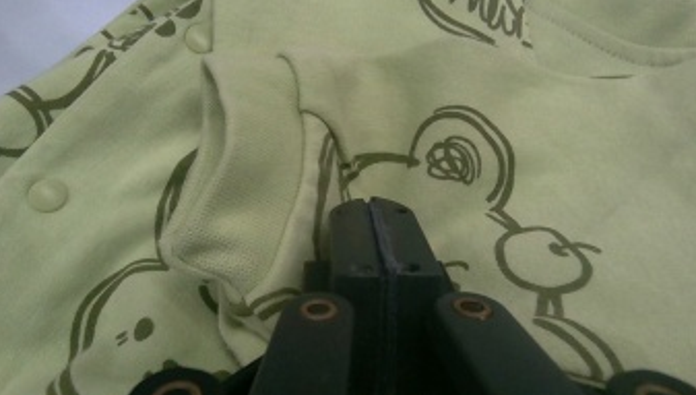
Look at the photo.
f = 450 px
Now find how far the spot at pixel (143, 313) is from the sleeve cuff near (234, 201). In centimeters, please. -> 4.2
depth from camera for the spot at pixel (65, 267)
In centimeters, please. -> 11.0
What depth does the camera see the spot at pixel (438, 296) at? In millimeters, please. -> 74
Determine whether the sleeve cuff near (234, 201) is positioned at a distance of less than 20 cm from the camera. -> yep
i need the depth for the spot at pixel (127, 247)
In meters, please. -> 0.115
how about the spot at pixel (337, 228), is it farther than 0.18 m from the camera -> nope
